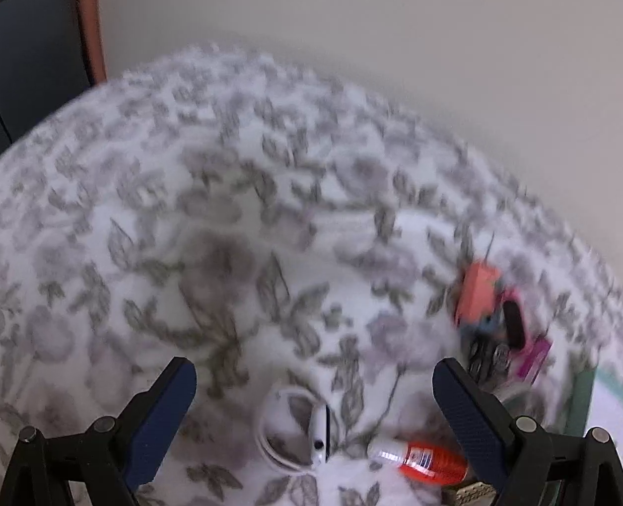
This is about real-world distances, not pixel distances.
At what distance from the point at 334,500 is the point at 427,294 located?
0.593 feet

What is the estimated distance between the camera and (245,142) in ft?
1.087

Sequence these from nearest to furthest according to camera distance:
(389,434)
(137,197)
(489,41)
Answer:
1. (389,434)
2. (137,197)
3. (489,41)

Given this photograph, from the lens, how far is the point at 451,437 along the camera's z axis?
0.182 metres

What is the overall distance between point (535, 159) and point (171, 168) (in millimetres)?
484

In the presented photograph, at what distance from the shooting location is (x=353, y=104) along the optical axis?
0.409 metres

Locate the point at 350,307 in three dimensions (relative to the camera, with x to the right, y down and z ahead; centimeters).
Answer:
(3.0, 4.2, 23.3)

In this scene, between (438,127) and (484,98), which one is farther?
(438,127)

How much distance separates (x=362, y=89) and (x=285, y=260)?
0.357m

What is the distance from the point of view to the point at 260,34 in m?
0.497

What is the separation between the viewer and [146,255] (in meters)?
0.234

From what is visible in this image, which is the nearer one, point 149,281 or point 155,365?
point 155,365

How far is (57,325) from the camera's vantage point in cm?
18.7

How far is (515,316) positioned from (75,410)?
0.358 meters

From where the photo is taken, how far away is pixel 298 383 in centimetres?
19.7

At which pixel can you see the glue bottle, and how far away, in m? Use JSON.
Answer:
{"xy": [423, 459], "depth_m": 0.157}

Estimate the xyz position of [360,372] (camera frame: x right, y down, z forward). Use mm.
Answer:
(35, 86, 206)

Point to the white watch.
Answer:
[309,432]

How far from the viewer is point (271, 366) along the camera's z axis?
0.660 ft
